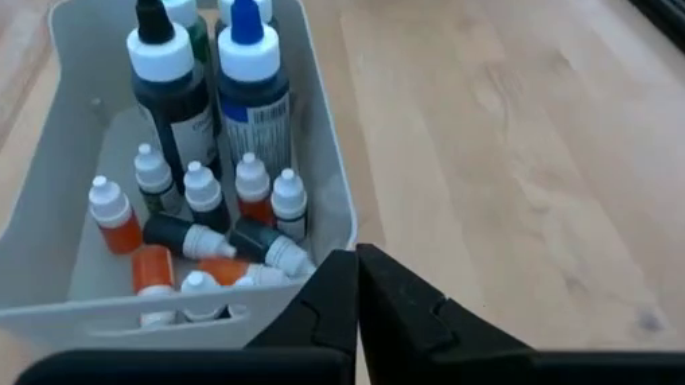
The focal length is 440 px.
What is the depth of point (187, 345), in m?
0.173
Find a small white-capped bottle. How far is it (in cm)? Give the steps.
Location: (288, 189)
Edge pixels: (272, 204), (306, 204)
Size in pixels = 306 − 272 = 34 px
True size ≈ 1.6 cm
Depth = focal length × true size ÷ size in pixels = 440 × 1.6 ÷ 34 = 20.7 cm
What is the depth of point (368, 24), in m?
0.384
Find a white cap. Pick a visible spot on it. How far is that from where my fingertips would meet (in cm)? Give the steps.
Where the fingertips would meet: pixel (355, 259), depth ≈ 10.9 cm
White cap: pixel (109, 201), depth ≈ 20.0 cm
Ahead = object depth − fingertip depth = 20.0 − 10.9 = 9.1 cm
Right of the fingertips ≈ -10.4 cm
Down from the fingertips ≈ -1.1 cm
Distance = √(ahead² + right² + down²) = √(9.1² + (-10.4)² + (-1.1)²) = 13.9 cm
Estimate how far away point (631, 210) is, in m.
0.265
